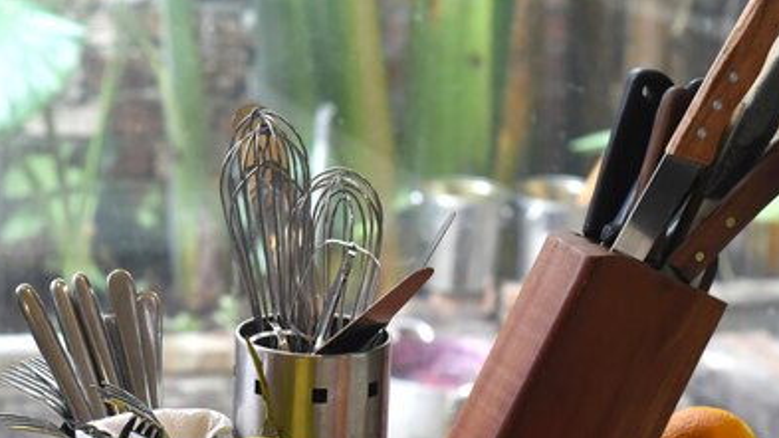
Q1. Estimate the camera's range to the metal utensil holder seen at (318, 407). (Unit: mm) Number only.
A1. 1513

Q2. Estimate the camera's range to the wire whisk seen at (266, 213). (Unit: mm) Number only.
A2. 1596

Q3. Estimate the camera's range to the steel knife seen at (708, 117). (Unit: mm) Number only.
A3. 1474

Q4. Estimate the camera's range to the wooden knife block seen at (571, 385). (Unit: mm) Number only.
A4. 1556

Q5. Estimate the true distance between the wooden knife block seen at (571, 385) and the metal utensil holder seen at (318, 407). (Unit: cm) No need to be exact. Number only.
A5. 17

